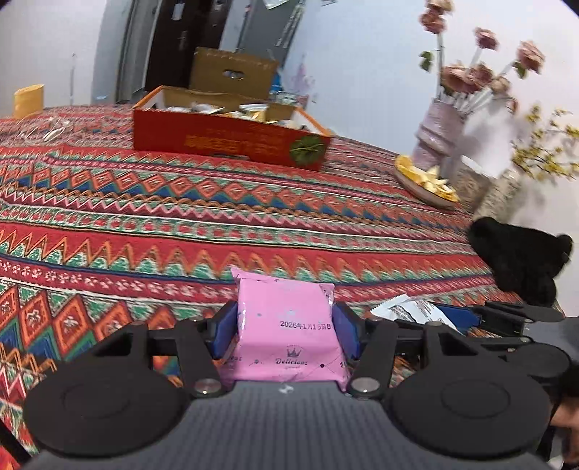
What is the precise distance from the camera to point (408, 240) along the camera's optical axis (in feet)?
1.236

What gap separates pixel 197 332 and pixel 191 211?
217mm

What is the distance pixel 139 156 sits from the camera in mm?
351

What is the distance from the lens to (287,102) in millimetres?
1857

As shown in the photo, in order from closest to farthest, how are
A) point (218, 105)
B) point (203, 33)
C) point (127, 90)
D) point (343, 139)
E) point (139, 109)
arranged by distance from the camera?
point (139, 109)
point (218, 105)
point (343, 139)
point (127, 90)
point (203, 33)

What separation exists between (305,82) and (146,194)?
7.229ft

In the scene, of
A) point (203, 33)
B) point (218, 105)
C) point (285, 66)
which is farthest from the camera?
point (203, 33)

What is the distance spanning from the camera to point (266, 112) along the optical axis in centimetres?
58.8

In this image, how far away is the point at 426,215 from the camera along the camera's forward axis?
0.483m

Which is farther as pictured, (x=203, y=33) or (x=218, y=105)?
(x=203, y=33)

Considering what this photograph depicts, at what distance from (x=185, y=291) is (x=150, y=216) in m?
0.107

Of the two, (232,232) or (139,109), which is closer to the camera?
(232,232)

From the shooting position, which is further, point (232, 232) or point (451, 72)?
point (451, 72)

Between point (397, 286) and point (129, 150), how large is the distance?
1.410 feet

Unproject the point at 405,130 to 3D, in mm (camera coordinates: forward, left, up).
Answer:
(1005, -501, 470)

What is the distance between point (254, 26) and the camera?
2.256 m

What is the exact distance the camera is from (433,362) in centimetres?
6.4

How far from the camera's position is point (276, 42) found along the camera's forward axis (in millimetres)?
2433

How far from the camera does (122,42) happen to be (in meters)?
2.143

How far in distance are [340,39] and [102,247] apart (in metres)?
1.988

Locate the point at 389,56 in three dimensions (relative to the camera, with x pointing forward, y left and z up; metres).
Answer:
(1.053, -0.510, 0.926)

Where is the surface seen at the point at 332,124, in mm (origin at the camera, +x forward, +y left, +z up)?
(1599, -282, 738)

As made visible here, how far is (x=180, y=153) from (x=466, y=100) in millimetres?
750
